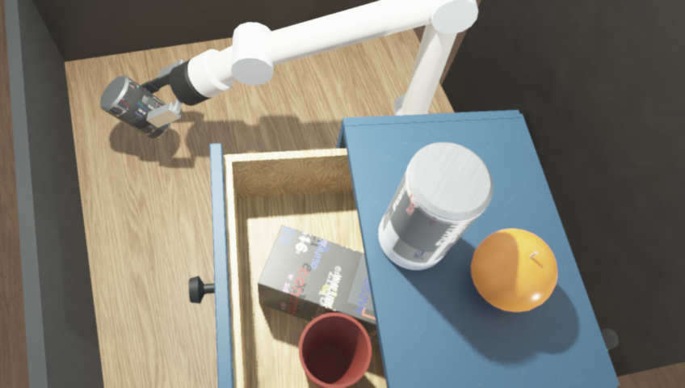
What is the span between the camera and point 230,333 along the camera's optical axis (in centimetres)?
44.1

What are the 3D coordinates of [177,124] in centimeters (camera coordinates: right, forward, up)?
(-35.9, 110.5, 15.0)

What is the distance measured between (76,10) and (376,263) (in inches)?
36.07

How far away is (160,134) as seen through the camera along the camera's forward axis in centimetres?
95.9

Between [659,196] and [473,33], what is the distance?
2.394ft

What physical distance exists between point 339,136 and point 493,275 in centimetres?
23.1

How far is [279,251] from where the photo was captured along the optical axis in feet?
1.68

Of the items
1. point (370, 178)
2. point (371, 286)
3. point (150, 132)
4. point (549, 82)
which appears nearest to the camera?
point (371, 286)

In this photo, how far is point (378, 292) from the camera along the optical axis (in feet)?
1.50

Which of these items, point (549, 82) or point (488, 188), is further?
point (549, 82)

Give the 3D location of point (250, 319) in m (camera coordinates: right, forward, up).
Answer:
(-0.100, 0.553, -0.137)

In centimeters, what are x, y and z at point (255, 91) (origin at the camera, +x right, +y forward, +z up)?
(-20.0, 117.2, 23.6)

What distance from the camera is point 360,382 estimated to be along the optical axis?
538 mm

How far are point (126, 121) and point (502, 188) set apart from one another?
69.6 cm

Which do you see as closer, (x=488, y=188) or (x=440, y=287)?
(x=488, y=188)

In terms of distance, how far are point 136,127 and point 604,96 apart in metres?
0.96

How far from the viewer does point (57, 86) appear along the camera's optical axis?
1024 millimetres

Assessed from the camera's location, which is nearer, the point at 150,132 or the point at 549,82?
the point at 150,132

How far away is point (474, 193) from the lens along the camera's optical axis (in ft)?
1.23

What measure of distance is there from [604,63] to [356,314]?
2.899ft

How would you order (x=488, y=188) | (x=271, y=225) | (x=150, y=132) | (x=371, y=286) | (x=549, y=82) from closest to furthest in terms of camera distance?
1. (x=488, y=188)
2. (x=371, y=286)
3. (x=271, y=225)
4. (x=150, y=132)
5. (x=549, y=82)

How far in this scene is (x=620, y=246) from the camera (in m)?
1.15

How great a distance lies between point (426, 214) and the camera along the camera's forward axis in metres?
0.37
